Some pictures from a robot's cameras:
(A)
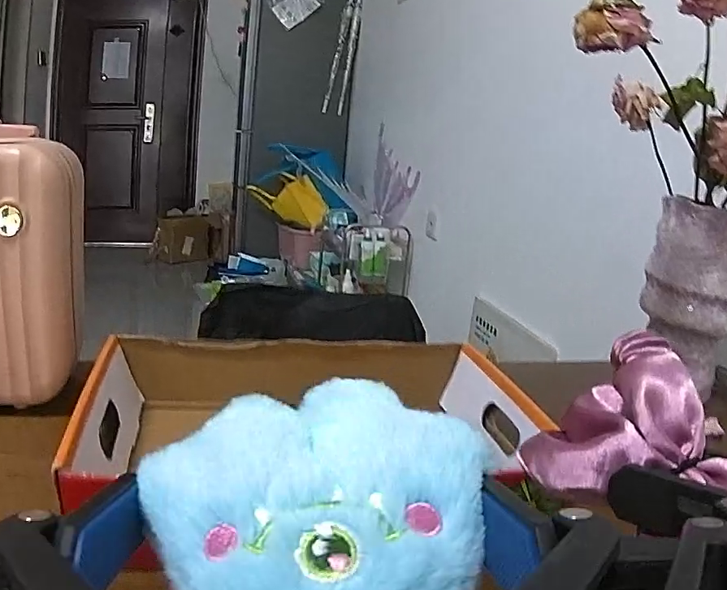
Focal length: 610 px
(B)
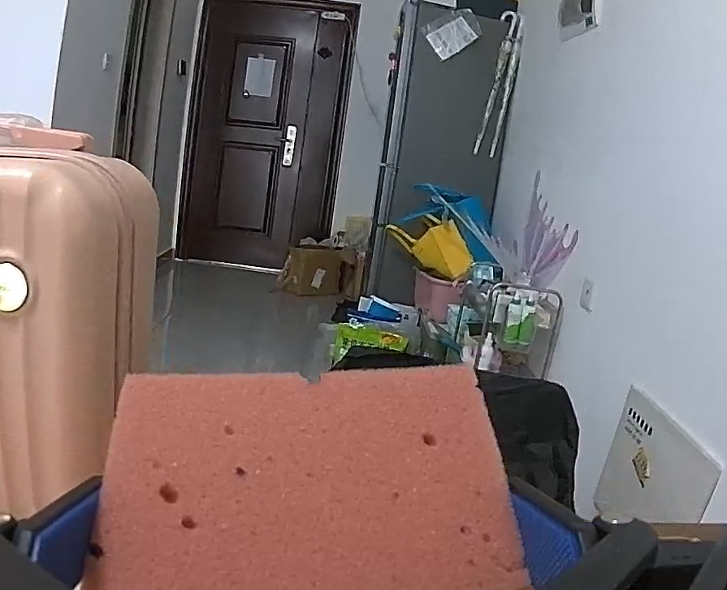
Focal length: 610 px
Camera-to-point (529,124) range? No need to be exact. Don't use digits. Two hundred forty-nine centimetres
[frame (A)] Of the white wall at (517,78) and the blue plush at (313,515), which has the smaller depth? The blue plush
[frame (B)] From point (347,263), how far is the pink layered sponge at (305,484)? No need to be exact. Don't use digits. Four hundred four centimetres
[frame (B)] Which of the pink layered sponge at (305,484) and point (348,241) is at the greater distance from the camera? Point (348,241)
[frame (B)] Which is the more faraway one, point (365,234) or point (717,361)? Point (365,234)
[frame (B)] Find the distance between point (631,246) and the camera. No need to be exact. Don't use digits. One hundred fifty-one centimetres
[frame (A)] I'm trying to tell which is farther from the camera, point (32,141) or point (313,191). Point (313,191)
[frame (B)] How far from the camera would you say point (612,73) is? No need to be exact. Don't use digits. One hundred sixty-eight centimetres
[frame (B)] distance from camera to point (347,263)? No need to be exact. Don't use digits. Four hundred sixteen centimetres
